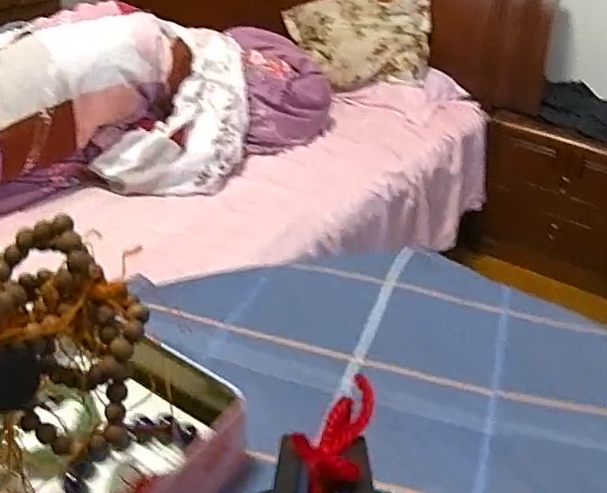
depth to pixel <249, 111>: 111.3 centimeters.
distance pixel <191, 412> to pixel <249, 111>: 90.2 centimeters.
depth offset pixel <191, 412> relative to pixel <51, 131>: -57.6 centimeters.
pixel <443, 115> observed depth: 147.3 centimeters.
